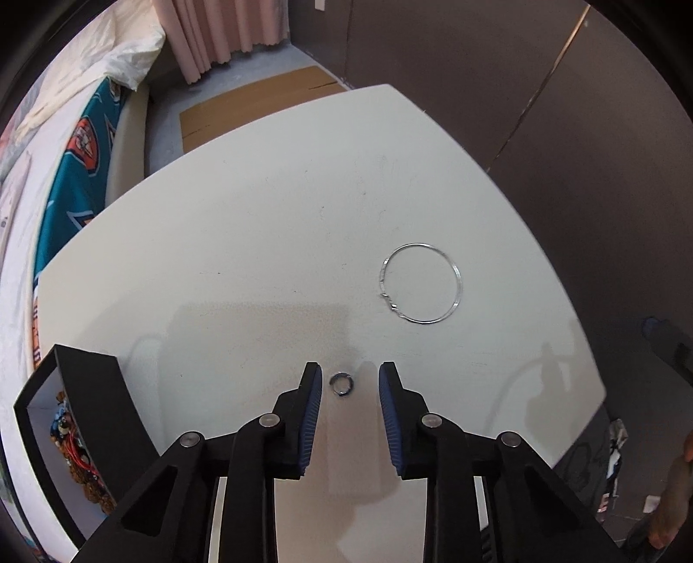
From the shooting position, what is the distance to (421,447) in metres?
0.070

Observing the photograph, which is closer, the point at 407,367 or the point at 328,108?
the point at 407,367

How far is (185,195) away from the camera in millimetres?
165

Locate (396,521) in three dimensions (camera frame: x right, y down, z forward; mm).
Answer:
(28, 130, 115)

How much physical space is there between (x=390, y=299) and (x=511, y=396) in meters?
0.101

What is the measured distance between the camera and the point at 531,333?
14.9 centimetres

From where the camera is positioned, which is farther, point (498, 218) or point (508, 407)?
point (498, 218)

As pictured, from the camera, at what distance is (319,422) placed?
0.436ft

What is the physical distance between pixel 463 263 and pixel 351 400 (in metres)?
0.109

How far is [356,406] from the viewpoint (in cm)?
13.6

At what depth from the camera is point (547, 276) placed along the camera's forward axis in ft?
0.526

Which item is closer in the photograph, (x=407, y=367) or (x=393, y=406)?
(x=393, y=406)

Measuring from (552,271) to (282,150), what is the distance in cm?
22.9

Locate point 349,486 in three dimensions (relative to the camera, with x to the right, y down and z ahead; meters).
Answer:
(0.001, 0.103, 0.123)

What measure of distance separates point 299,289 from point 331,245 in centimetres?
3.3

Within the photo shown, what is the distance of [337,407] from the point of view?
135 mm

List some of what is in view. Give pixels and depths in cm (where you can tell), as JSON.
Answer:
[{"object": "small silver ring", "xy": [341, 384]}, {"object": "white worktop", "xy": [260, 243], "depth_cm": 15.8}, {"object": "thin bangle", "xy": [421, 284]}, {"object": "black jewelry box", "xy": [82, 416]}]

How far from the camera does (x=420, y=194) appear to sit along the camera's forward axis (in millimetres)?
172
